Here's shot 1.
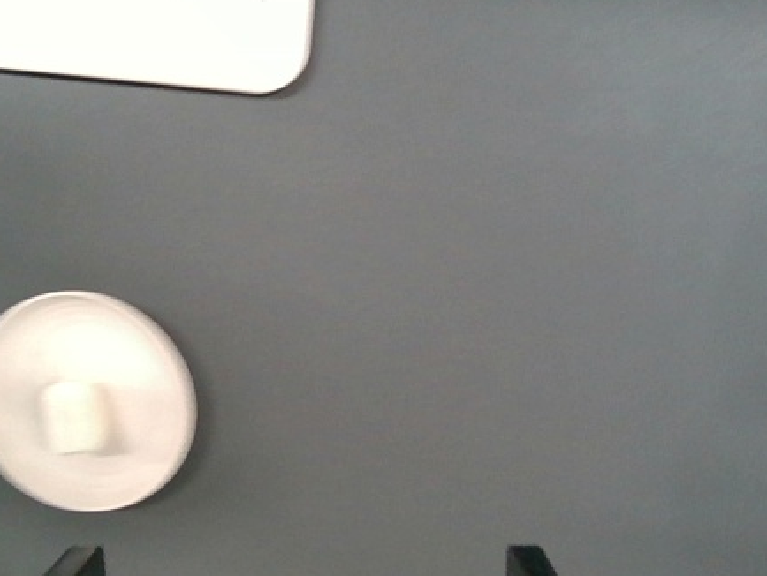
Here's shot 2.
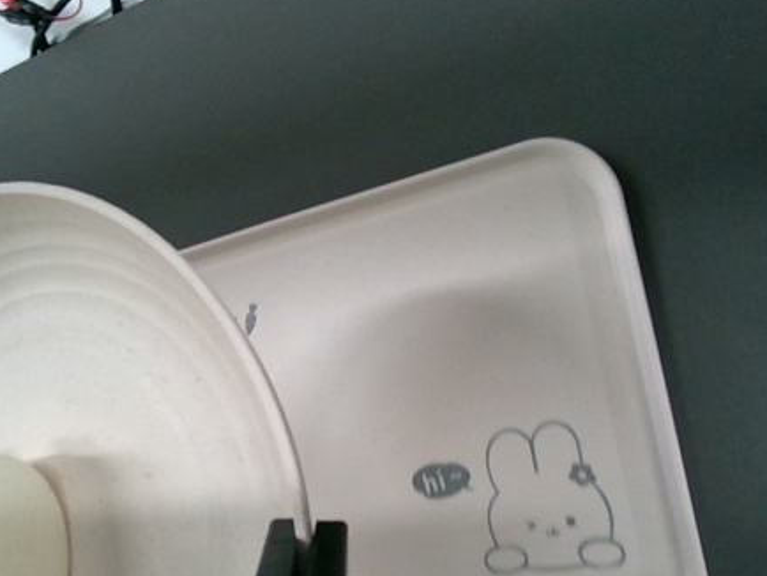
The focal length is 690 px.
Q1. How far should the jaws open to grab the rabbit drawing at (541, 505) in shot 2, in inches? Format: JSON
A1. {"estimate_in": 1.9}

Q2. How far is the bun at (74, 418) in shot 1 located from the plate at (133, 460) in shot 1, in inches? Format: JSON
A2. {"estimate_in": 2.5}

